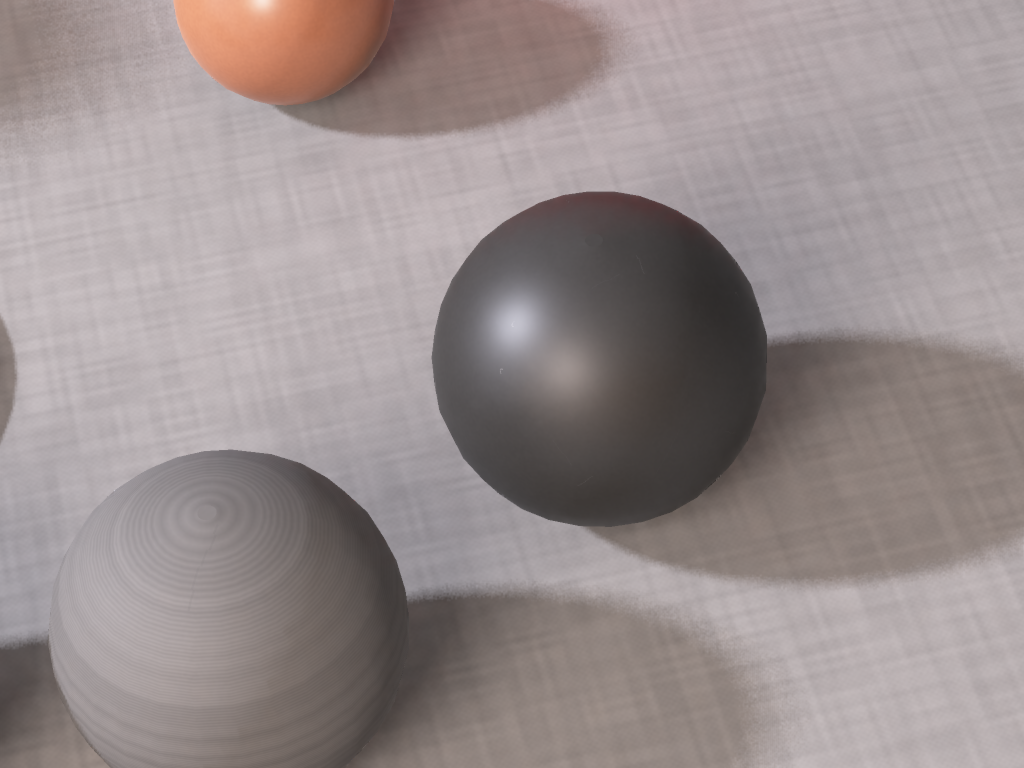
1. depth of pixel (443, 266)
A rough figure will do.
Approximately 58 cm
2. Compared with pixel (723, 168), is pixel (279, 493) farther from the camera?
No
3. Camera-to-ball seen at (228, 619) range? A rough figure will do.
Approximately 46 cm
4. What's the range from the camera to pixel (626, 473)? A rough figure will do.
Approximately 51 cm
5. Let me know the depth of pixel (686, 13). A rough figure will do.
Approximately 63 cm
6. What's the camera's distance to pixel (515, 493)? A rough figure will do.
Approximately 52 cm
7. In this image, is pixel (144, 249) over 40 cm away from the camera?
Yes
